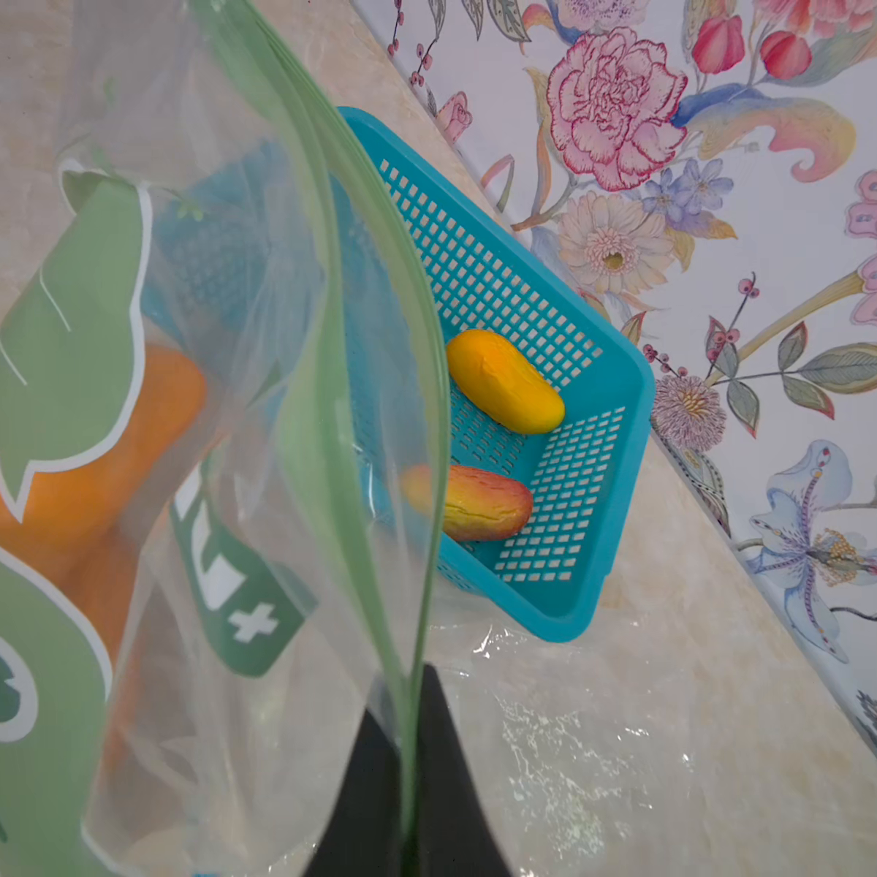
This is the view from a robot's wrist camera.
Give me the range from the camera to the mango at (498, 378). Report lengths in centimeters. Approximately 42.8 centimeters.
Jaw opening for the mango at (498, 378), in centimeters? My estimate is 5.8 centimeters.
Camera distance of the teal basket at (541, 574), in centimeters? 34.9 centimeters or so.
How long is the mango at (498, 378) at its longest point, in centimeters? I'd put the mango at (498, 378) at 11.3 centimeters.
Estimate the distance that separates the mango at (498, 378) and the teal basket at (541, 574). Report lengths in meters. Best guess: 0.158 meters.
